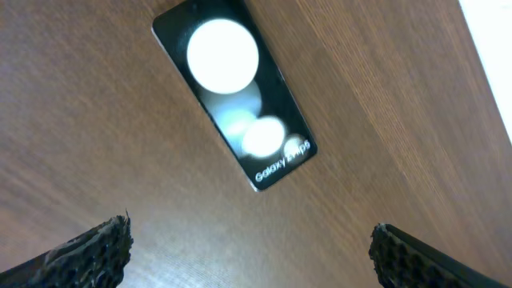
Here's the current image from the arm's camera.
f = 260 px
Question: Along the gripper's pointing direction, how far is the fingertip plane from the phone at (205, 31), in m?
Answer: 0.156 m.

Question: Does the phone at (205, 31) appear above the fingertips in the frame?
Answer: Yes.

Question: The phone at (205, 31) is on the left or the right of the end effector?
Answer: Left.

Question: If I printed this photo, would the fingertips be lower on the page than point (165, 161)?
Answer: Yes.

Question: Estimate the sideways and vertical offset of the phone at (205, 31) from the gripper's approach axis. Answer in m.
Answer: 0.041 m to the left / 0.062 m up.

